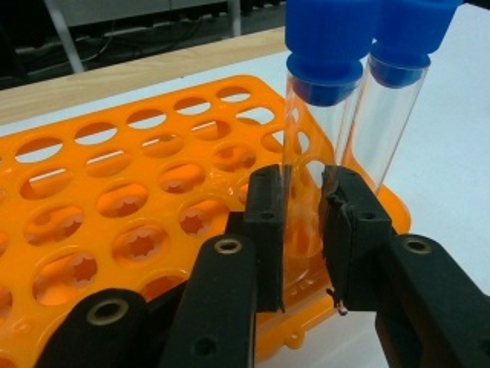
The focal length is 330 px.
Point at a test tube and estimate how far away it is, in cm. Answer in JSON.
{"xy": [414, 20], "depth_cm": 6.0}
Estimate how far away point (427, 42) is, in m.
0.06
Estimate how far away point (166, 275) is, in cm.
9.5
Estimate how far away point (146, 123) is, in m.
0.16
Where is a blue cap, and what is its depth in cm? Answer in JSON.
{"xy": [331, 25], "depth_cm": 5.4}
